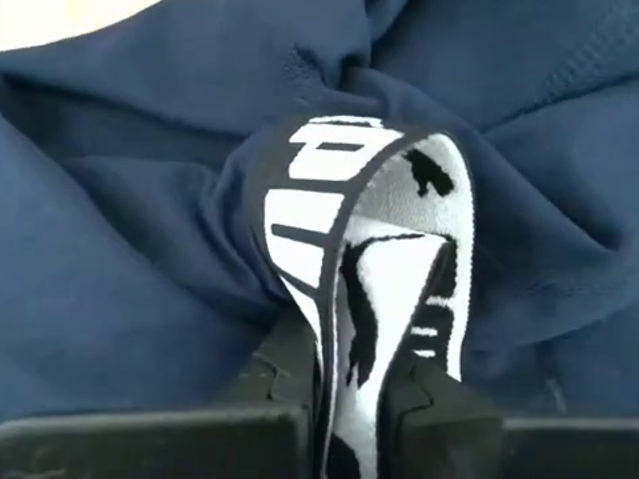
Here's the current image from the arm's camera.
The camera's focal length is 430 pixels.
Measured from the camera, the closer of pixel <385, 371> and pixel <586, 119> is pixel <385, 371>.
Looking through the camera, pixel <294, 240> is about 77 millimeters away.
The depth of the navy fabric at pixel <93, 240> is 96 millimeters.
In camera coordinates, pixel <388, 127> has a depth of 84 millimeters.
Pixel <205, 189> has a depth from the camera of 105 millimeters.
